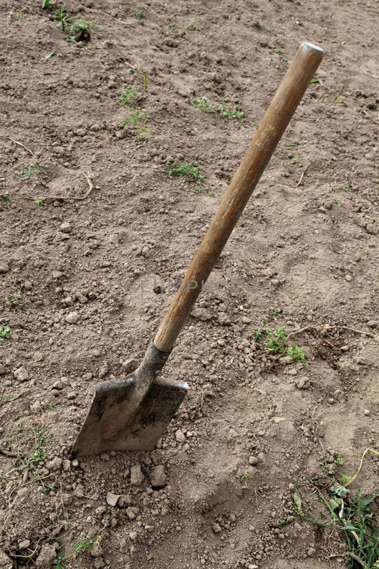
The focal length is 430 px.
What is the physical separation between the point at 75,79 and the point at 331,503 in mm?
3820

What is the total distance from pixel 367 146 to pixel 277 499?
11.2ft

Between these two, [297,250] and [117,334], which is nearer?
[117,334]

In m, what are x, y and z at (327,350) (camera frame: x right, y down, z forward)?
(0.86, 0.41, 2.69)

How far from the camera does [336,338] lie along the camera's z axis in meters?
2.76

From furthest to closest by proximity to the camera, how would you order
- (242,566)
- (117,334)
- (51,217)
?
(51,217) → (117,334) → (242,566)

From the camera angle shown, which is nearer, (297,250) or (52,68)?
(297,250)

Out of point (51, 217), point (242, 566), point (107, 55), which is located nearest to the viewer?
point (242, 566)

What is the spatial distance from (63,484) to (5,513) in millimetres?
246

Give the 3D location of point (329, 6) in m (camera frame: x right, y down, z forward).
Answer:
(2.07, -4.12, 6.42)

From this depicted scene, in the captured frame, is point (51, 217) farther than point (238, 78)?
No

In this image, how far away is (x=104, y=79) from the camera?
4.00 meters

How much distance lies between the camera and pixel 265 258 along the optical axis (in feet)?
10.2

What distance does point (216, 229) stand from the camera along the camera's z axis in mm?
1668

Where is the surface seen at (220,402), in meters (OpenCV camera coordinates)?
(0.17, 0.64, 2.36)

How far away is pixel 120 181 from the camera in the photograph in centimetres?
326

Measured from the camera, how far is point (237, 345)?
2598mm

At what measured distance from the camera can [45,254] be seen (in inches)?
107

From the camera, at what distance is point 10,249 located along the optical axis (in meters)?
2.69

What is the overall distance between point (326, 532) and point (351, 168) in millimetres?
3061

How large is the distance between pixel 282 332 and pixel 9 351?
5.18 feet

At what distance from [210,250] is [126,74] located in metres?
3.13

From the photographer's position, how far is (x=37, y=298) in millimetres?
2529
